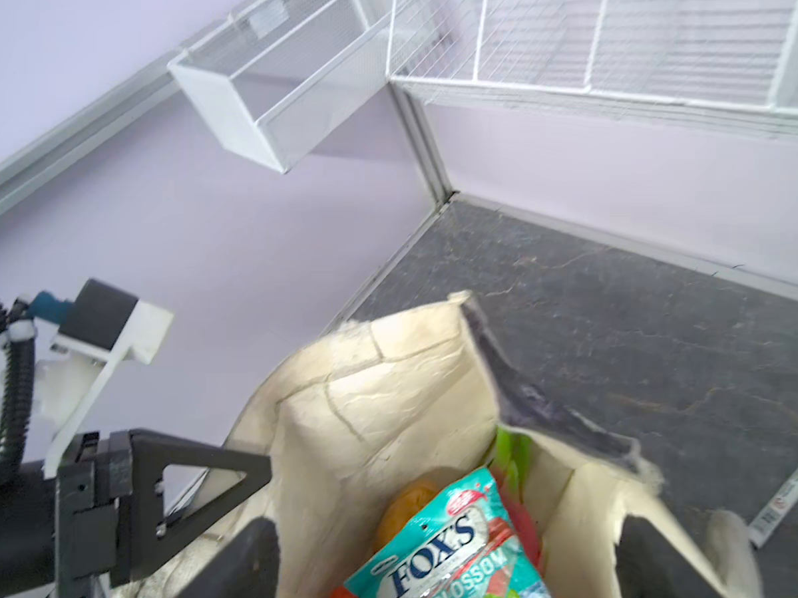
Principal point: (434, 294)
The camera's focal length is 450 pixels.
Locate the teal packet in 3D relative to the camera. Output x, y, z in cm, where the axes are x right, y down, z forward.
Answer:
(1.4, 20.2, 32.3)
